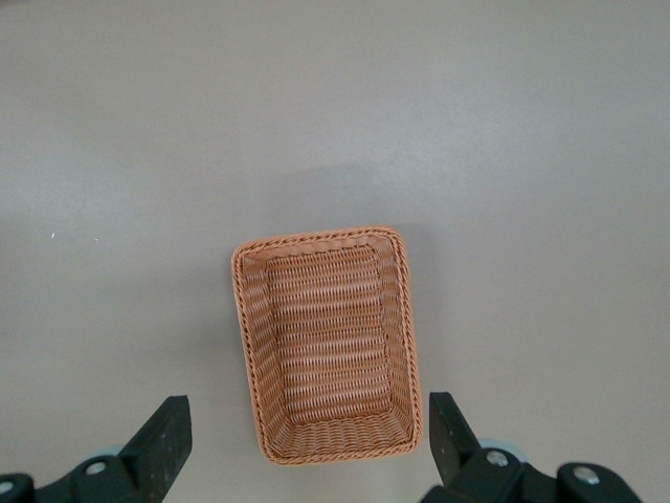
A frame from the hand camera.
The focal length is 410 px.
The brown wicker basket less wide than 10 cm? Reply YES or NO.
NO
